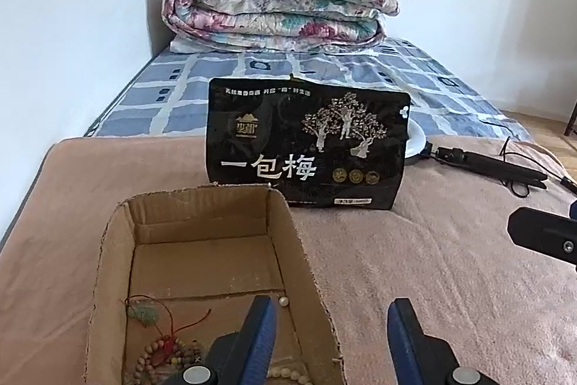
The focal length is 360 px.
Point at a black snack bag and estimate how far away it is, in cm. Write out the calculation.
Pixel: (330, 145)
Opposite edges: (206, 134), (404, 150)
Size in the image = sqrt((404 - 206)^2 + (150 - 134)^2) = 199 px
Actual size: about 23.1 cm
Depth = focal length * actual size / size in the image = 360 * 23.1 / 199 = 41.8 cm
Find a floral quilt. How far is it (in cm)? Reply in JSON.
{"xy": [281, 2], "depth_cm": 95.5}
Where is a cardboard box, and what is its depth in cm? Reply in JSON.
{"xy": [203, 248], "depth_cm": 36.4}
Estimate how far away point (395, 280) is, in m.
0.369
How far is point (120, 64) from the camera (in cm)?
71.9
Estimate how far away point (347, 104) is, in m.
0.394
